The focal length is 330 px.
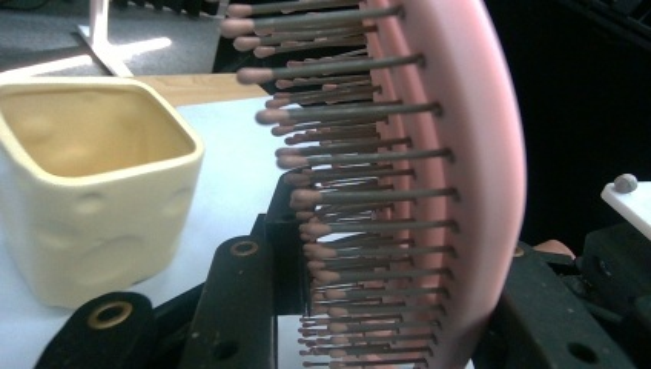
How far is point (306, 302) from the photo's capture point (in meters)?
0.08

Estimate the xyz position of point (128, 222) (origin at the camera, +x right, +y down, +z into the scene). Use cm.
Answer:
(-10.2, 1.9, 17.1)

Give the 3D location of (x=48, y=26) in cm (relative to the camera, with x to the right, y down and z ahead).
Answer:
(-119.3, -68.0, 142.5)

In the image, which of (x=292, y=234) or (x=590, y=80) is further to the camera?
(x=590, y=80)

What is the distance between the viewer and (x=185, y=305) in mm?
66

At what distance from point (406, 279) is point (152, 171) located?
14.0cm

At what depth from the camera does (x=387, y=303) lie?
7.4cm

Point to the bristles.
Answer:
(361, 191)

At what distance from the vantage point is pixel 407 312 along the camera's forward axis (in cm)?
7.1

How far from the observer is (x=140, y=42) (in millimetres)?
1682

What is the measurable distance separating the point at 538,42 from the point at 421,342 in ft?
3.20

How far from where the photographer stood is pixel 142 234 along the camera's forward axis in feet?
0.61

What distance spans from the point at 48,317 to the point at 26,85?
130 mm

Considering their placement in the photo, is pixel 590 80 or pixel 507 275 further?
pixel 590 80

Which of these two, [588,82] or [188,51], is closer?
[588,82]

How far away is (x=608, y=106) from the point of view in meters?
0.76

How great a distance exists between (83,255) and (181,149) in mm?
75

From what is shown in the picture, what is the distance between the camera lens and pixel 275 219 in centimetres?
8.0
